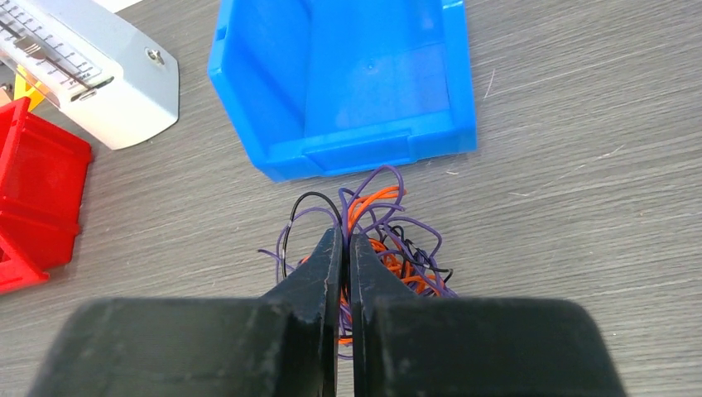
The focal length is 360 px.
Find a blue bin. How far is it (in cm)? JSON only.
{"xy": [348, 74], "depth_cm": 32.5}
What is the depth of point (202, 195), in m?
0.33
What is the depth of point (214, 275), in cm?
29.6
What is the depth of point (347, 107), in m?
0.31
